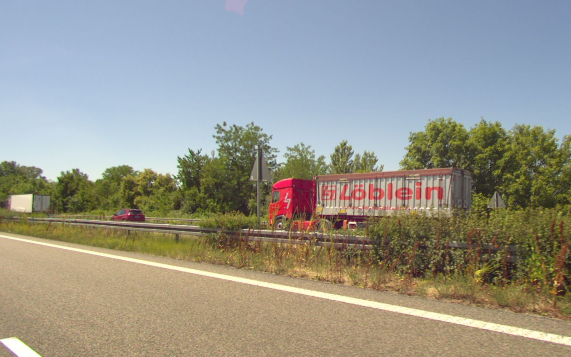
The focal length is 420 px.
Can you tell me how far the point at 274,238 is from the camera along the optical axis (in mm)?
10331

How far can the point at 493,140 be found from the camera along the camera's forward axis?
30.6 meters

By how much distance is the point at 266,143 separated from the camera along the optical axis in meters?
56.2

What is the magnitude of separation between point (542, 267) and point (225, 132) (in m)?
51.3

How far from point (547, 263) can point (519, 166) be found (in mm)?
26109

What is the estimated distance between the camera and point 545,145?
2828 centimetres

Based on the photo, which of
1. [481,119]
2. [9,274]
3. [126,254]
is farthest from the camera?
[481,119]

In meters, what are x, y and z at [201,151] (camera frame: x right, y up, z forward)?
(-11.81, 3.68, 61.07)

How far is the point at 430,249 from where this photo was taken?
310 inches

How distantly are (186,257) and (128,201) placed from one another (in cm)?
6805

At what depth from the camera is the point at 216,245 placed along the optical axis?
13448 mm

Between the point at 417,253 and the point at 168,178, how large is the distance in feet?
227

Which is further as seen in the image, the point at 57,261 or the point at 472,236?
the point at 57,261

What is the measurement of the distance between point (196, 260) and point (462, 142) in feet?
87.9

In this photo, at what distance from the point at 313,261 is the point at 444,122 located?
27.7 metres

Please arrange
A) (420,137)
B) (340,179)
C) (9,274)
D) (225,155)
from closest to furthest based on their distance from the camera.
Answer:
(9,274) < (340,179) < (420,137) < (225,155)

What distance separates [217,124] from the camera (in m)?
55.2

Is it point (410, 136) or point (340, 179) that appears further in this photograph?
point (410, 136)

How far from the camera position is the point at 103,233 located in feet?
61.2

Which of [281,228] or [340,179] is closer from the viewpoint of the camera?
[281,228]

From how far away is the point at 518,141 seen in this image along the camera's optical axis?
28780mm

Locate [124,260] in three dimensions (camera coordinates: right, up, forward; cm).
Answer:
(-442, -221, 1200)

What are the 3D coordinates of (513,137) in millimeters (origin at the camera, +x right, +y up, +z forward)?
(16668, 2905, 29444)
